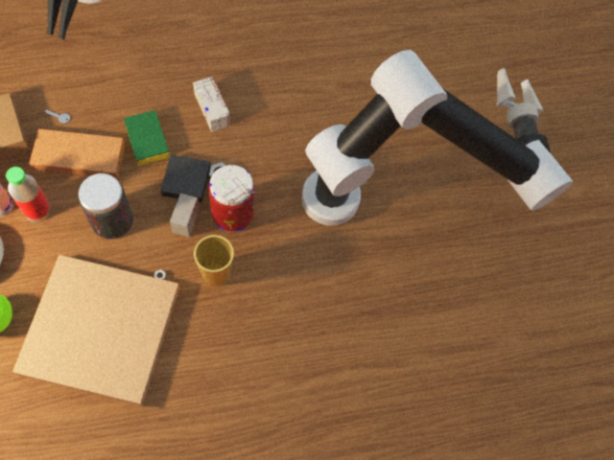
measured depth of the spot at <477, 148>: 124 centimeters
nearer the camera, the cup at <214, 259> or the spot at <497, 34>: the cup at <214, 259>
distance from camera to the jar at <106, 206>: 127 centimeters
